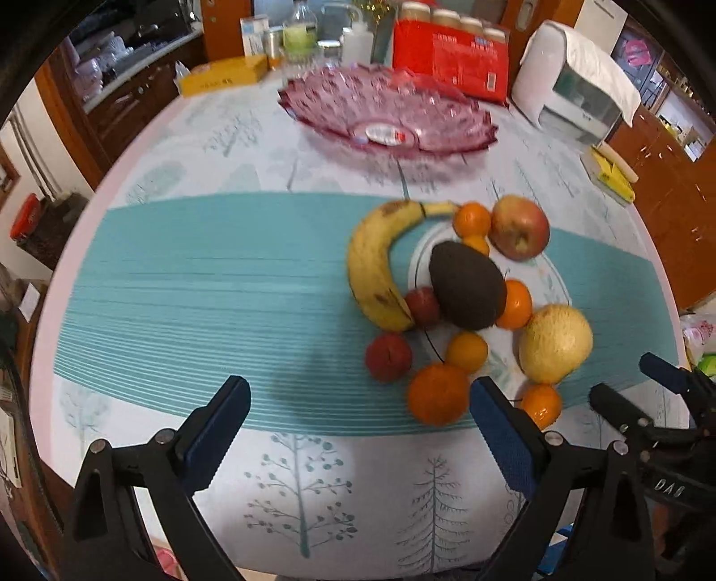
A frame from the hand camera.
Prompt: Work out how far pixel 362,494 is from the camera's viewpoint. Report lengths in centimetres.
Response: Around 16.6 cm

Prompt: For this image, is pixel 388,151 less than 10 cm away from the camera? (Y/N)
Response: N

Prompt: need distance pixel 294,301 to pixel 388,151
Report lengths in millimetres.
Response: Around 158 mm

